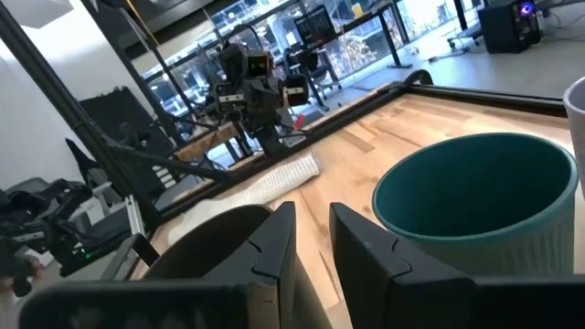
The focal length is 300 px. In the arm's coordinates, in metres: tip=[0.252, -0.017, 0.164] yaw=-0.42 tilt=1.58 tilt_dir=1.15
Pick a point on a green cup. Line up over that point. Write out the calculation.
Green cup: at (475, 183)
Going straight down, the gripper lands: below the picture
Gap right in the picture ~ 0.078 m
Gap up in the picture ~ 0.059 m
Picture right, in the arm's axes = (cos(yaw), sin(yaw)) = (cos(-0.42), sin(-0.42)) = (0.913, -0.408)
Picture up, in the arm's axes = (-sin(yaw), cos(yaw)) = (0.408, 0.913)
Move = gap right * picture right + gap up * picture up = 0.078 * (0.913, -0.408) + 0.059 * (0.408, 0.913) = (0.095, 0.022) m
Goal = tip + move = (0.252, -0.017) + (0.095, 0.022) = (0.347, 0.005) m
Distance to move = sqrt(0.095**2 + 0.022**2) = 0.098 m
Lined up to begin with (within 0.02 m)? 0.098 >= 0.02, so no
